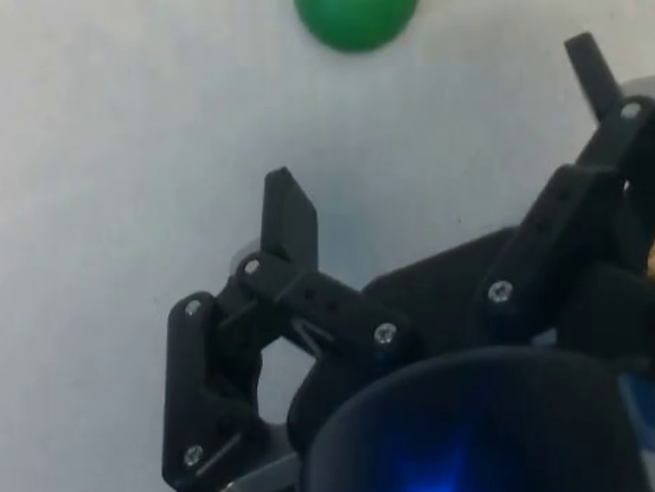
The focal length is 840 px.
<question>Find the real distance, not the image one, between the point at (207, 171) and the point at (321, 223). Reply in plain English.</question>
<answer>Roughly 5.4 cm.</answer>
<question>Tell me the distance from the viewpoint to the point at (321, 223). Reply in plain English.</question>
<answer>I'd say 36.7 cm.</answer>
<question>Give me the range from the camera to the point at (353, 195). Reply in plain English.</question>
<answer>Somewhere near 35.8 cm.</answer>
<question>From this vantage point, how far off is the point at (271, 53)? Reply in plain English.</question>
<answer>I'd estimate 32.6 cm.</answer>
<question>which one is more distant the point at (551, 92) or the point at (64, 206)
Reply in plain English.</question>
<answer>That would be the point at (64, 206).</answer>
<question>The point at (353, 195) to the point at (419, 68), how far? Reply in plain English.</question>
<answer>Roughly 6.3 cm in a straight line.</answer>
